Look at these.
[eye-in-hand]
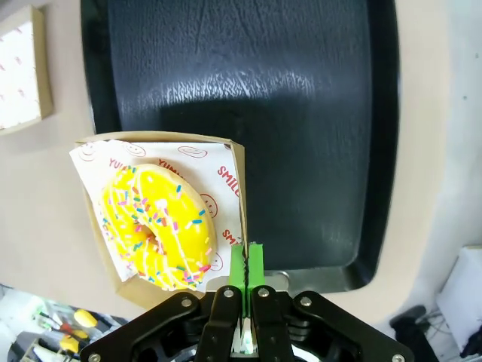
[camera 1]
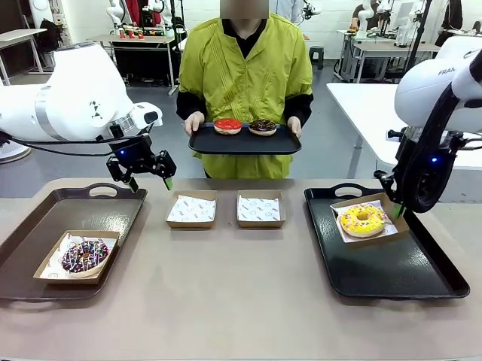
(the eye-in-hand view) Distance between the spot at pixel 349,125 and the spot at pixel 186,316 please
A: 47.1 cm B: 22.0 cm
B: 22.0 cm
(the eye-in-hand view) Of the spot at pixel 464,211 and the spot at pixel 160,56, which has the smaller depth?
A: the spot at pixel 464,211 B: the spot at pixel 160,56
B: the spot at pixel 160,56
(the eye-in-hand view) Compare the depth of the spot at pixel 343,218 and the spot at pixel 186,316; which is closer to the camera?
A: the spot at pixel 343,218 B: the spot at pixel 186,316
B: the spot at pixel 186,316
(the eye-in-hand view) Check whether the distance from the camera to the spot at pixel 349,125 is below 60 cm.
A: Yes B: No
A: Yes
